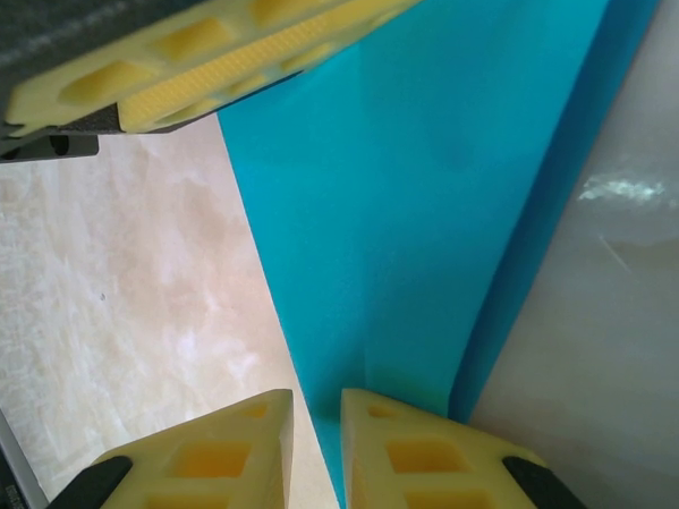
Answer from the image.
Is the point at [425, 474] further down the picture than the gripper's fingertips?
yes
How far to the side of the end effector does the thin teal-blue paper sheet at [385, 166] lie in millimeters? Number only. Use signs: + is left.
-12
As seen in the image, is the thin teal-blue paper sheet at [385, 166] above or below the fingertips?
above
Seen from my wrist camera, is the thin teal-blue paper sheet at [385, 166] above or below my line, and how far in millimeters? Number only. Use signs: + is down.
-49
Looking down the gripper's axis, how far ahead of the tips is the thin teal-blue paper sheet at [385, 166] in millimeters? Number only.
13
